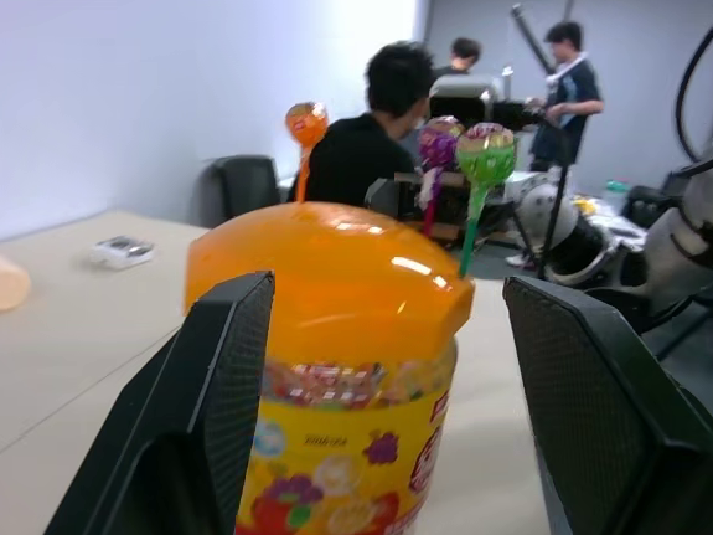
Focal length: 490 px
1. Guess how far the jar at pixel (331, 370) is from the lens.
18.8cm
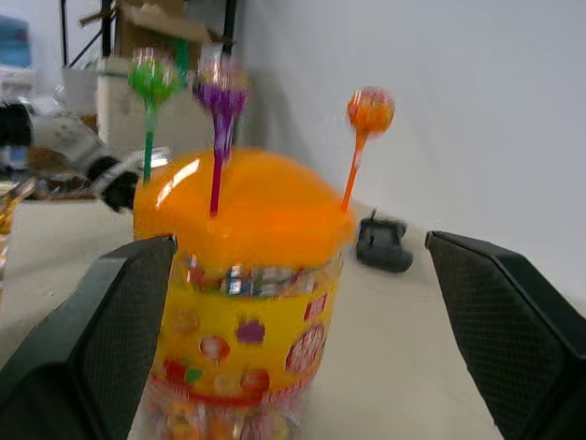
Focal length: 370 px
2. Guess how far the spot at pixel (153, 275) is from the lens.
8.5cm
